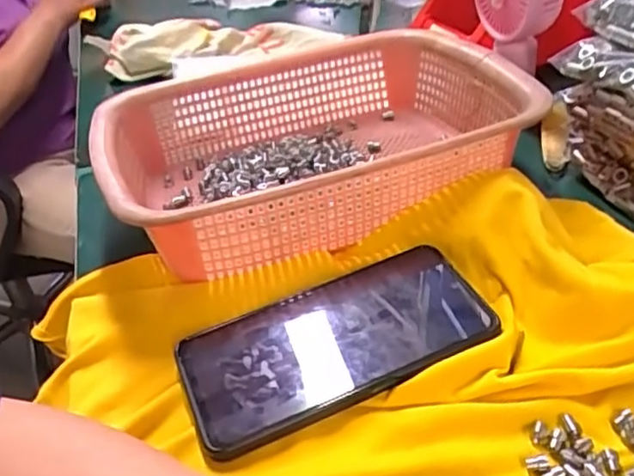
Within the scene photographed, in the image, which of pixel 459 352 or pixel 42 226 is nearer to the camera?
pixel 459 352

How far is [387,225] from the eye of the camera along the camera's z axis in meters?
0.397

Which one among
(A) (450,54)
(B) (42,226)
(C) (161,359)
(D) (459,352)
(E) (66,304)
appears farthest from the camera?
(B) (42,226)

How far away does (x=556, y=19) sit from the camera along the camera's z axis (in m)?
0.493

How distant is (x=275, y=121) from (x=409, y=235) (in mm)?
215

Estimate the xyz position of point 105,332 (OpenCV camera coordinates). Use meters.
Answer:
(-0.125, 0.056, 0.369)

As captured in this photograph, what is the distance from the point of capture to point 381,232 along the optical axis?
1.308 feet

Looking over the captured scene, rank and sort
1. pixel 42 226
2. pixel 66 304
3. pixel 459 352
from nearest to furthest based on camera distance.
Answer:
pixel 459 352 < pixel 66 304 < pixel 42 226

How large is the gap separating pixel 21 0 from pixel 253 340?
88.3 cm

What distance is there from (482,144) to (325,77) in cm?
19.6

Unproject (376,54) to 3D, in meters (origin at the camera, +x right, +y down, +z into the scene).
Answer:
(0.051, -0.158, 0.538)

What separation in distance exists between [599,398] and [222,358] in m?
0.188

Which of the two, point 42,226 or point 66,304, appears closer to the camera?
point 66,304

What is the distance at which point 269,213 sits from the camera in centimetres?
35.9

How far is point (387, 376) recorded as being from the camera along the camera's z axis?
1.014 feet

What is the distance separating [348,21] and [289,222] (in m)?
0.672

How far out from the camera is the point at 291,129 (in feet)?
1.827

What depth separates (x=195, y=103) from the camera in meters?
0.514

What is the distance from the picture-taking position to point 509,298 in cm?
35.1

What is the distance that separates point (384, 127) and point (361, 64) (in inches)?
2.29

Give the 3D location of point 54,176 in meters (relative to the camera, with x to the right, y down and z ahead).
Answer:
(-0.426, -0.100, 1.013)

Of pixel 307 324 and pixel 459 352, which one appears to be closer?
pixel 459 352

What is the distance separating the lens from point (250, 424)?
29.9 centimetres
